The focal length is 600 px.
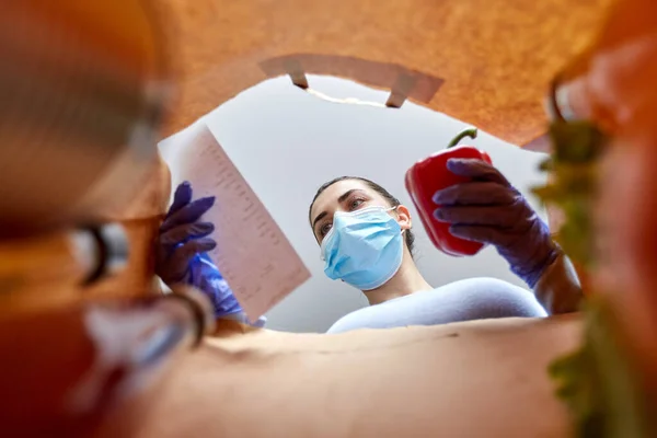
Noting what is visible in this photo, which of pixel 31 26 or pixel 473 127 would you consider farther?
pixel 473 127

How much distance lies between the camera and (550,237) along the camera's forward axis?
0.89 meters

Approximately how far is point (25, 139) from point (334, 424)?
0.40m

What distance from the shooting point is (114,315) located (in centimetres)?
34

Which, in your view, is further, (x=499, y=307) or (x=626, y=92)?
(x=499, y=307)

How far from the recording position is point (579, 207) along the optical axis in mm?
368

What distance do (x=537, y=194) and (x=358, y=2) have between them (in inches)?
18.8

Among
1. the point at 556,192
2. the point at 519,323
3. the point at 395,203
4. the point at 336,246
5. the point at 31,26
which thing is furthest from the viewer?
the point at 395,203

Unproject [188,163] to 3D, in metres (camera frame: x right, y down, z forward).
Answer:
(-0.22, -0.09, 0.95)

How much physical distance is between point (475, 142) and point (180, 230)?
33.8 inches

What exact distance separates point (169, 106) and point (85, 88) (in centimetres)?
10

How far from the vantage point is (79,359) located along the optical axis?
303mm

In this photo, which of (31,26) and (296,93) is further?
(296,93)

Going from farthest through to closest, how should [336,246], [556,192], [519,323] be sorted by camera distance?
[336,246] > [519,323] > [556,192]

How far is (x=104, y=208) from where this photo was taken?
1.37ft

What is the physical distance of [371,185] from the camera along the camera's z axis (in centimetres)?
152

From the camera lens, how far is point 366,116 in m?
1.58

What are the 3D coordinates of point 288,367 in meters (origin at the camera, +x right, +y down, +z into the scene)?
(-0.05, 0.18, 0.71)

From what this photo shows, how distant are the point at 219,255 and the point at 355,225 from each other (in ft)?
1.28

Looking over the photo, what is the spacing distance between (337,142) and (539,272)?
0.85 meters

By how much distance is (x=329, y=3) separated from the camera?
2.65 feet

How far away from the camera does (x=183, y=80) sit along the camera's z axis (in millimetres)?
823

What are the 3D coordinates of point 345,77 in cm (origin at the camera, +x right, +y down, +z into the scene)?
(3, -22, 94)
